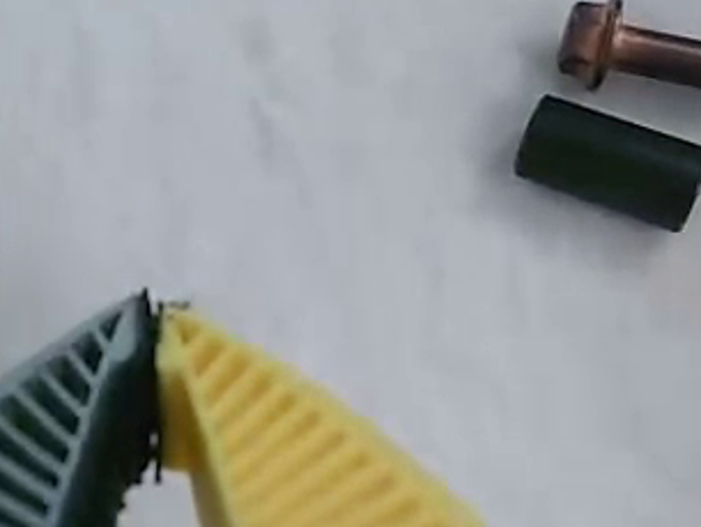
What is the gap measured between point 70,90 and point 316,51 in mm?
62

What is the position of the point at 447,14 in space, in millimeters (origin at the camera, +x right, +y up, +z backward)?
(22, 56, -236)

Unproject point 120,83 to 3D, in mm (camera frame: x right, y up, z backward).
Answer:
(-56, 44, -246)

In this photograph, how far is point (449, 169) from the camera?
225mm

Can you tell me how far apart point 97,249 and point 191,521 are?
0.064m

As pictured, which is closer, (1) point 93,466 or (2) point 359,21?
(1) point 93,466

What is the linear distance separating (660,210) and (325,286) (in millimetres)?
68

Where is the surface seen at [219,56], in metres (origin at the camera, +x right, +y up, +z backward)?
(-0.031, 0.049, -0.244)

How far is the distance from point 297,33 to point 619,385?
105 millimetres

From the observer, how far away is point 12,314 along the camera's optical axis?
0.232m

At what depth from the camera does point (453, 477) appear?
0.207 m

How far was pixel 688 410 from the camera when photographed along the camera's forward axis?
204 mm

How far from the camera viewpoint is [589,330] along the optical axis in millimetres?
211

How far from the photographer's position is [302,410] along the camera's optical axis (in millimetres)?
111

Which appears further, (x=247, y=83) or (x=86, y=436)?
(x=247, y=83)

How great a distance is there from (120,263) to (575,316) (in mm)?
98

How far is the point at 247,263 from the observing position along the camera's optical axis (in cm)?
22.6

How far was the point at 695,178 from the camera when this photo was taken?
0.202m

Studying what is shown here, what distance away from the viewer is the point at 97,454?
4.11 inches

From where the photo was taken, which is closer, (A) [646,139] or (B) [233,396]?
(B) [233,396]

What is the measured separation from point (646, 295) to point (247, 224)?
8.3 centimetres
